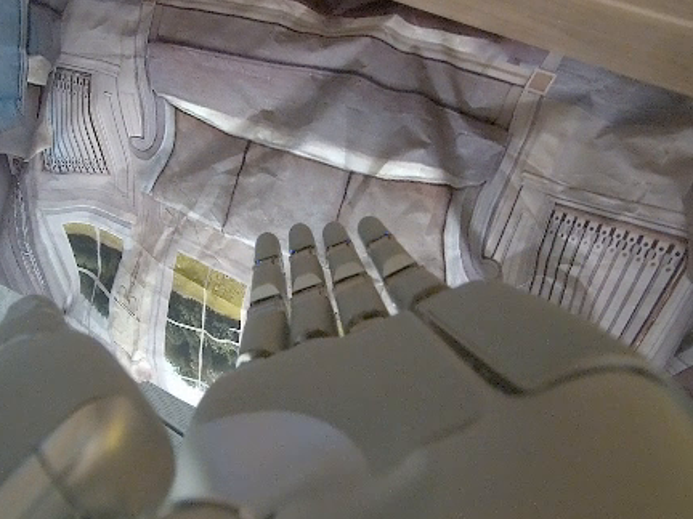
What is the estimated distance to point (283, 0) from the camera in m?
0.508

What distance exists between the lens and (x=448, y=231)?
0.542m

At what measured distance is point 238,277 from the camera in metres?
0.577

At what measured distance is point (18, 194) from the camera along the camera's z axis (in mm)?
709

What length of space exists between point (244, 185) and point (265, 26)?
0.710ft

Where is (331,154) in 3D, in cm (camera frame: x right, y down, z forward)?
(-2.8, -14.8, 55.3)

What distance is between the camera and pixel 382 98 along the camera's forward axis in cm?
54.2

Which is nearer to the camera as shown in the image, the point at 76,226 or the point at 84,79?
the point at 84,79

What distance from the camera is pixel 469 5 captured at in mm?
431

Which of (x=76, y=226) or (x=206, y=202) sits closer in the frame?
(x=206, y=202)

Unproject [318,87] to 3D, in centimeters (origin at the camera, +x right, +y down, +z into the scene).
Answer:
(-4.6, -23.9, 54.1)

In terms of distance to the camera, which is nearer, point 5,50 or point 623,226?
point 623,226

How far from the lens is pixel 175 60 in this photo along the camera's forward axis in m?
0.529

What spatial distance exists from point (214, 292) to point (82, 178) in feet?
1.258

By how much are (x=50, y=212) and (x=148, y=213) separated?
275 millimetres

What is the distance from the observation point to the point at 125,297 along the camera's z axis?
0.675 metres

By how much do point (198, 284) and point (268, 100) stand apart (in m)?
0.313

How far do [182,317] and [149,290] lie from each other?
0.087 m

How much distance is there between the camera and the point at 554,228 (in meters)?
0.538

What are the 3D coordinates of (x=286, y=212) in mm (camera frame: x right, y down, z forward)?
(-100, -70, 565)

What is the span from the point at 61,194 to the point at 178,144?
31.5 cm

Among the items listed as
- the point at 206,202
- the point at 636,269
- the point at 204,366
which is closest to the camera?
the point at 636,269

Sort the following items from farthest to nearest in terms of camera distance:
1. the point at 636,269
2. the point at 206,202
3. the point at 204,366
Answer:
1. the point at 204,366
2. the point at 206,202
3. the point at 636,269
